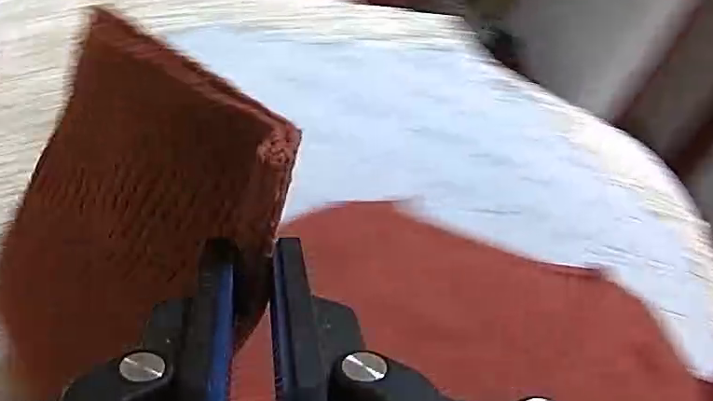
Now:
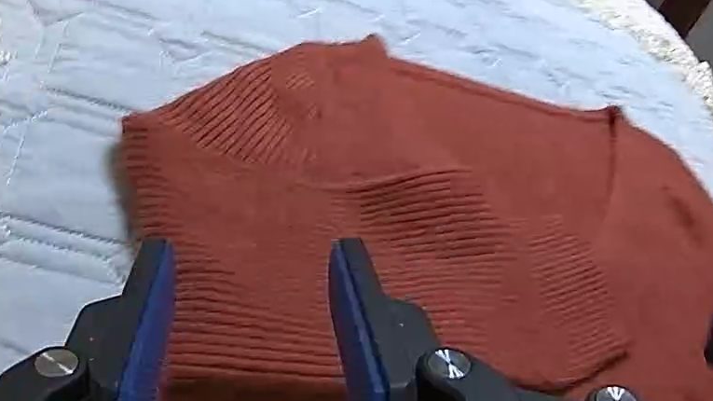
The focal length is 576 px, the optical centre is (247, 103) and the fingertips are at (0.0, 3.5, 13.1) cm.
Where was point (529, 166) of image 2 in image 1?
[524, 316]
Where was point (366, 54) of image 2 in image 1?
[394, 213]
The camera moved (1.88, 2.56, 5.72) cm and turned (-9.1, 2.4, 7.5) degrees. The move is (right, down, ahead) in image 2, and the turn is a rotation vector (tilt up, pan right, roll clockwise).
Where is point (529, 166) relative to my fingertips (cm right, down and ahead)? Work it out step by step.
Same point in image 1: (524, 316)
Lens distortion: too large to triangulate
Estimated depth ≈ 27.2 cm
Right of the camera ≈ 14.6 cm
Down from the camera ≈ 3.3 cm
Offset = (right, down, depth) − fingertips = (14.6, 3.3, 27.2) − (0.0, 3.5, 13.1) = (14.6, -0.2, 14.1) cm
Between the fingers? no
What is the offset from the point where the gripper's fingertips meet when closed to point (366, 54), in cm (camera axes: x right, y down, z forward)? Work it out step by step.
Same point in image 1: (394, 213)
Lens distortion: too large to triangulate
Estimated depth ≈ 28.2 cm
Right of the camera = (x − centre x) × depth ÷ focal length = (366 − 247) × 28.2 ÷ 576 = 5.8 cm
Down from the camera = (y − centre y) × depth ÷ focal length = (54 − 103) × 28.2 ÷ 576 = -2.4 cm
Offset = (right, down, depth) − fingertips = (5.8, -2.4, 28.2) − (0.0, 3.5, 13.1) = (5.8, -5.9, 15.1) cm
Between the fingers? no
